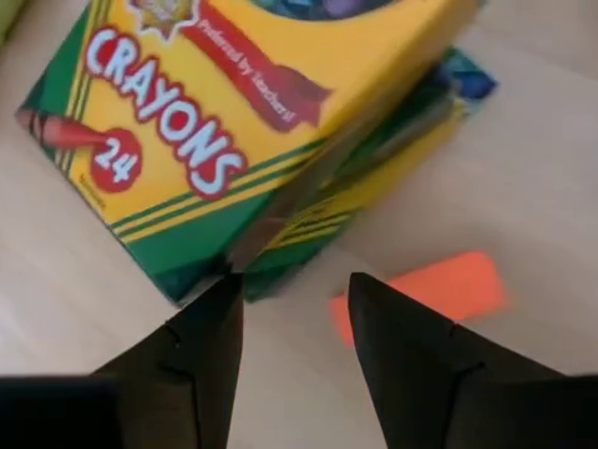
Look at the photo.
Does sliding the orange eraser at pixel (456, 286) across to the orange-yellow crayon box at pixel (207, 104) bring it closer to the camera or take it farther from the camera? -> closer
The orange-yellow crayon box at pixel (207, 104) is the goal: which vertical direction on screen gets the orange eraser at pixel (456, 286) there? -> up
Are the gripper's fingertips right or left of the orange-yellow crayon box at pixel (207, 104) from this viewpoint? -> right
